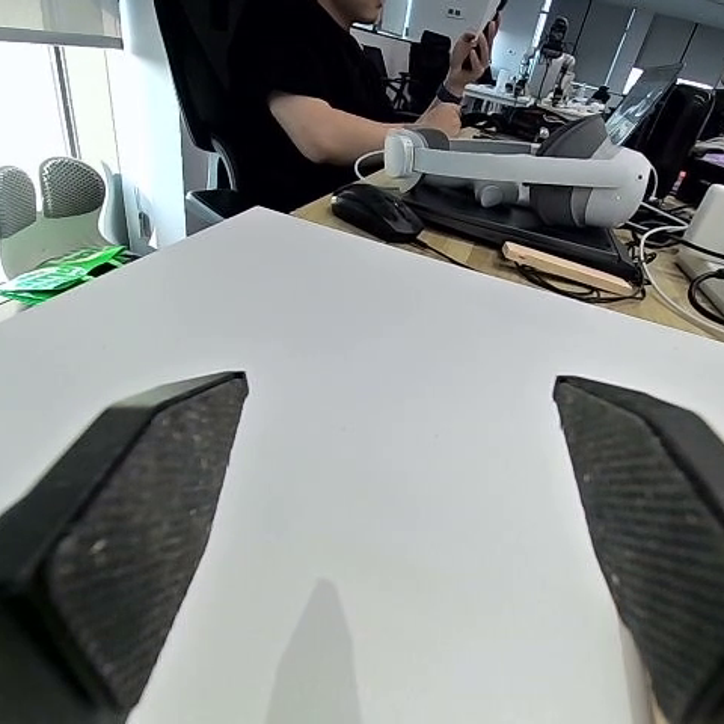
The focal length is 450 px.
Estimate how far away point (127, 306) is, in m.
0.270
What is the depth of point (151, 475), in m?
0.065
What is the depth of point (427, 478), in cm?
20.4
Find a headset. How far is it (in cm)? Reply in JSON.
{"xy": [576, 180], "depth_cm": 46.5}
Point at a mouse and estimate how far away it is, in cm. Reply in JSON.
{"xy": [368, 207], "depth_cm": 46.7}
